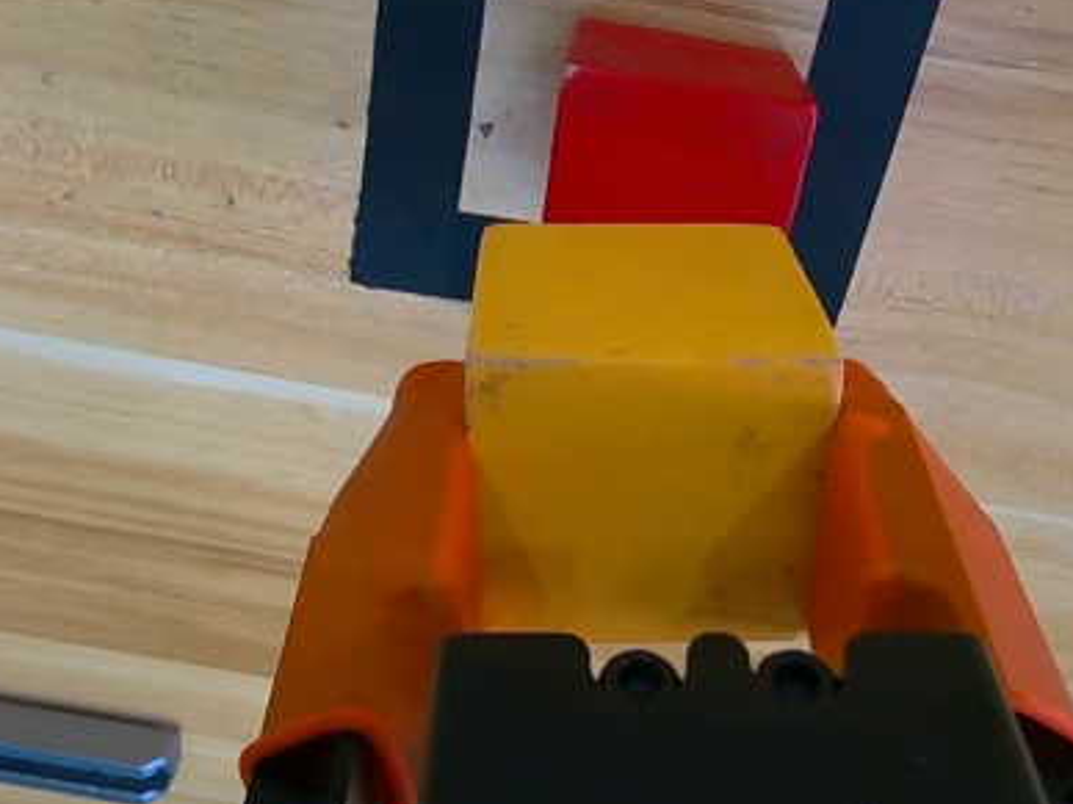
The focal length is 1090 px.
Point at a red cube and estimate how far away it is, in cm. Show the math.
Position in the image: (676, 147)
Endpoints: (554, 117), (807, 159)
Span in pixels = sqrt((807 - 554)^2 + (159 - 117)^2) = 256 px
Real span: about 4.0 cm
Distance from the camera = focal length * real span / span in pixels = 1090 * 4.0 / 256 = 17.0 cm
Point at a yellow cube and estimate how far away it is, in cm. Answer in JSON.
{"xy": [654, 413], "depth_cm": 12.4}
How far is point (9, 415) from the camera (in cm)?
24.8
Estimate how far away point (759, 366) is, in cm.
12.2
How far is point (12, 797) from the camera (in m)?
0.308
